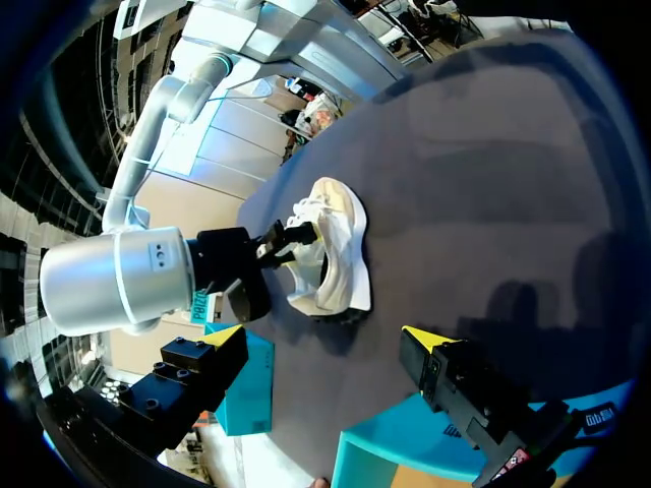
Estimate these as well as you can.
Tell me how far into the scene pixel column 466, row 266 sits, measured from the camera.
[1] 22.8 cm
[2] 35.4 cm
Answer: 1
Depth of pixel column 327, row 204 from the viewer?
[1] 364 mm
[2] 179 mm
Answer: 1
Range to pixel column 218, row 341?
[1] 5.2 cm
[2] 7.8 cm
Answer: 2
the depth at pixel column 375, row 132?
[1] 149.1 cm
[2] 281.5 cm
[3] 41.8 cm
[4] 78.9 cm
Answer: 3
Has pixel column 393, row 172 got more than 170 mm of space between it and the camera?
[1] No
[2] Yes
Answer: 2
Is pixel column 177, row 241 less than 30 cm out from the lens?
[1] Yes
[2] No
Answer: 1
